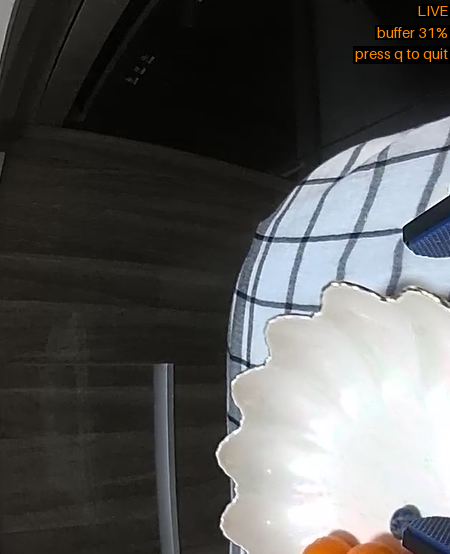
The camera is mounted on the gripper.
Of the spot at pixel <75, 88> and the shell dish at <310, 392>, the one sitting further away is the spot at pixel <75, 88>.
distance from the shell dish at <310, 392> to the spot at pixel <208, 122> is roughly 0.555 meters
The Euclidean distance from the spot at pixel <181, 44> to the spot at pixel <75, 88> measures 0.177 meters.
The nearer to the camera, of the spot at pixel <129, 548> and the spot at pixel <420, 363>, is the spot at pixel <420, 363>.
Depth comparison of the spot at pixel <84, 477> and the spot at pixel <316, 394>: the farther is the spot at pixel <84, 477>.
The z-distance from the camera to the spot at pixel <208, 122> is 0.729 meters.
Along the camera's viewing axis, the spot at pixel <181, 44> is 0.523 meters out.
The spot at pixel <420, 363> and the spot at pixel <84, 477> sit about 0.612 meters from each other.
